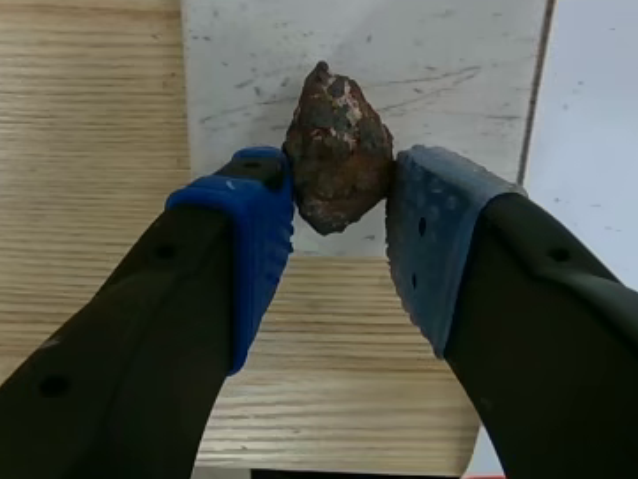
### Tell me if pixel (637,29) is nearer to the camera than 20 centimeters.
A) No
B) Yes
B

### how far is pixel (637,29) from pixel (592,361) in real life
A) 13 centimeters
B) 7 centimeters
B

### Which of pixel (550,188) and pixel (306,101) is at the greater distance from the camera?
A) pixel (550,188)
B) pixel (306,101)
A

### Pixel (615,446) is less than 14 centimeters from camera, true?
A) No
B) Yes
B

